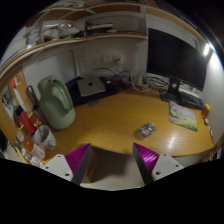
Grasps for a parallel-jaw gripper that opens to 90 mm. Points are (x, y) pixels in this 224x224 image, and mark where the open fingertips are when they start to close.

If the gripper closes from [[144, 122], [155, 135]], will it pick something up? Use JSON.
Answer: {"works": true}

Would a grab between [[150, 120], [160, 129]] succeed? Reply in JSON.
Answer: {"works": false, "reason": "misses"}

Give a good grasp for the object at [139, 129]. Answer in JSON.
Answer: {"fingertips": [[144, 123], [150, 138]]}

